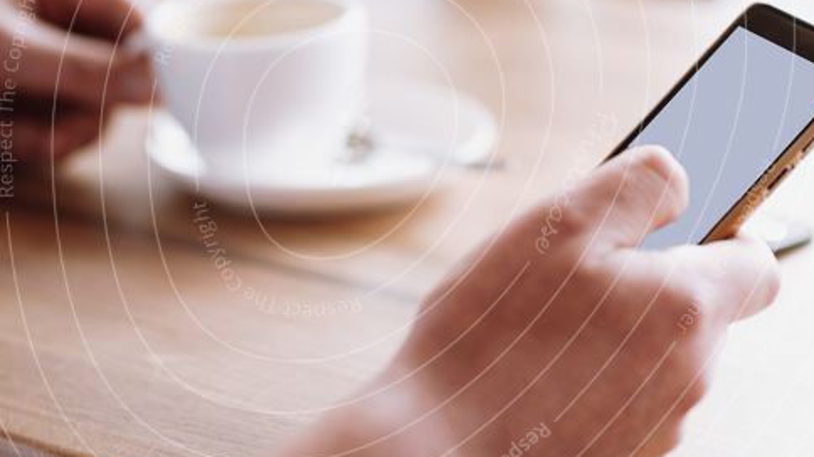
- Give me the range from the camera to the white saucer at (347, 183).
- 90cm.
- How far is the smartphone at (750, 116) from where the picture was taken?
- 79cm.
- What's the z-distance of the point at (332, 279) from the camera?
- 87cm.
